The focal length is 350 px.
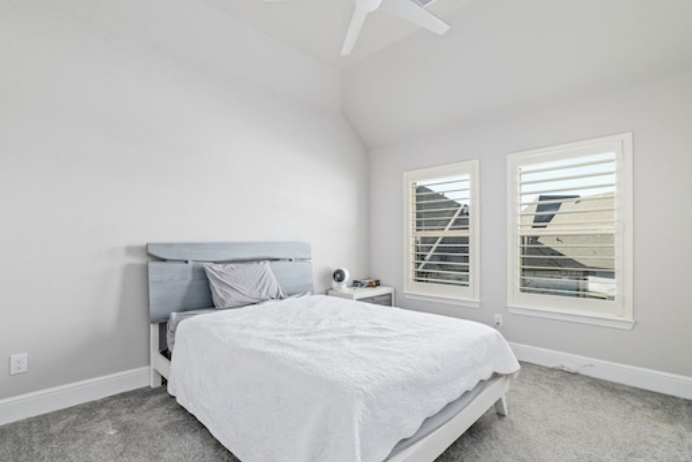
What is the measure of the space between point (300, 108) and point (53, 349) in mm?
3025

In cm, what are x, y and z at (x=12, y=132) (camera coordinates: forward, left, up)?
(214, 208, 61)

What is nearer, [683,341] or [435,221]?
[683,341]

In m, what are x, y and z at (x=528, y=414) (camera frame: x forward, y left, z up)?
(2.23, -1.17, -1.19)

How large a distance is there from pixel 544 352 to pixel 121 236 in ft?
12.0

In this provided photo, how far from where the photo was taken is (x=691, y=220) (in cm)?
254

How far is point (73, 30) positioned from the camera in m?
2.40

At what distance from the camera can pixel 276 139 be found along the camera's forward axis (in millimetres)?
3600

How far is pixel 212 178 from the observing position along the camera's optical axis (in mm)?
3078

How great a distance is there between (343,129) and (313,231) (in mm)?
1357

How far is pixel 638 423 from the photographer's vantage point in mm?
2130

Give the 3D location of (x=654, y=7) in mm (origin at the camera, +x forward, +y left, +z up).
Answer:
(2355, -1986, 1433)

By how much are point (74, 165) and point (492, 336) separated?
2938 millimetres

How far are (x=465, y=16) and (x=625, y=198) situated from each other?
1.91m

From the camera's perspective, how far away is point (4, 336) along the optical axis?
6.78ft

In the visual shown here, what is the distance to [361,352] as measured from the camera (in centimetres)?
162

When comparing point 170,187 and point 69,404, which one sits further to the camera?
point 170,187

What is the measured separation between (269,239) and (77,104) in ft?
5.97

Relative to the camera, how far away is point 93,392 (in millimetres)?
2363

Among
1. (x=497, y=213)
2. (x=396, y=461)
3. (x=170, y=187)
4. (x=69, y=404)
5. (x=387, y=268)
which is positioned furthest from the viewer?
(x=387, y=268)

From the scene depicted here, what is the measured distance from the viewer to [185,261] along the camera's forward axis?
2776 mm

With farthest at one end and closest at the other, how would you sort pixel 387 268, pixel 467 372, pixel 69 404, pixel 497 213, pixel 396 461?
pixel 387 268 > pixel 497 213 > pixel 69 404 > pixel 467 372 > pixel 396 461

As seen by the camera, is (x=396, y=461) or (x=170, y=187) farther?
(x=170, y=187)
